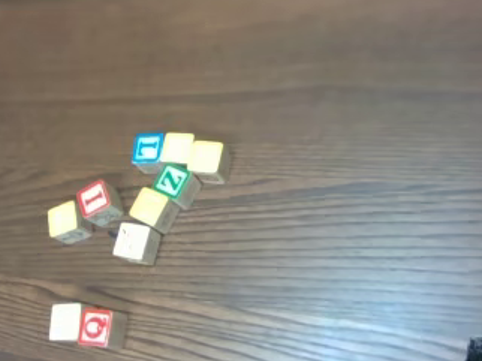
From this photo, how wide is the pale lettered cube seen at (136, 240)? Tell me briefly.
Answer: Looks like 3.9 centimetres.
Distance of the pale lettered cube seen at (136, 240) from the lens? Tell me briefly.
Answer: The camera is 43.9 centimetres from the pale lettered cube seen at (136, 240).
